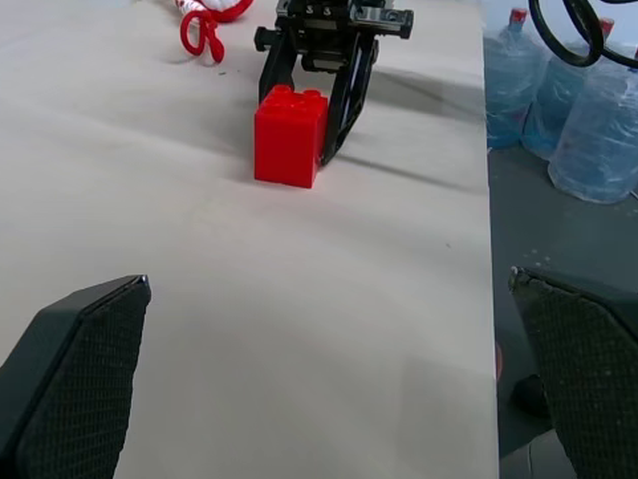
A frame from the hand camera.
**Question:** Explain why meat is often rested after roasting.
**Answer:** Resting lets the juices settle back through the meat so that fewer run out when it is carved.

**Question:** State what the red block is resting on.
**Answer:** The red block is on a white tabletop.

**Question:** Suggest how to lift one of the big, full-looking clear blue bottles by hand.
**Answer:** Bend your knees and use both hands.

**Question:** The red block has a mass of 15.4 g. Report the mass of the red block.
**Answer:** The red block has a mass of 15.4 g.

**Question:** Could you tell me whether the red cube seen at (291, 138) would fit into a gap 5cm wide? Reply YES or NO.
**Answer:** YES

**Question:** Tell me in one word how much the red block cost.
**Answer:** Unknown

